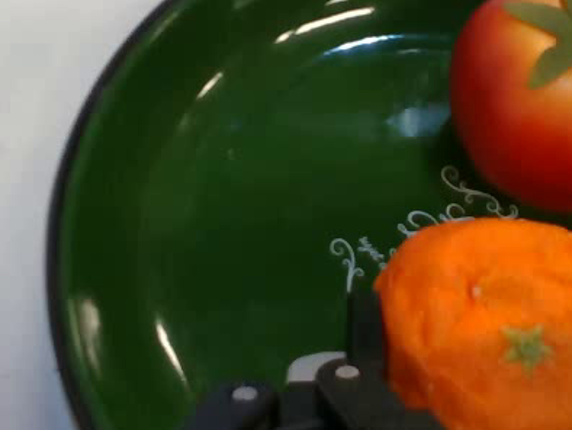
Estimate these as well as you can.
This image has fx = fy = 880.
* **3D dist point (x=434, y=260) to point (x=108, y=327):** 0.115 m.
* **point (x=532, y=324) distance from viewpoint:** 0.159 m.
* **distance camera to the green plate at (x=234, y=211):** 0.282 m.
